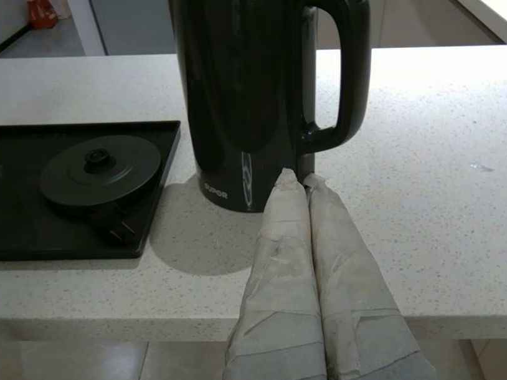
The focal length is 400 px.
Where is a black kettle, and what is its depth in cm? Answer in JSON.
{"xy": [244, 39], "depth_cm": 30.8}
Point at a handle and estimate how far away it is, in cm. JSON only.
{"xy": [355, 95], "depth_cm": 32.1}
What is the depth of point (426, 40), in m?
1.427
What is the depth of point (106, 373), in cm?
121.0
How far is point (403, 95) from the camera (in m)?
0.604
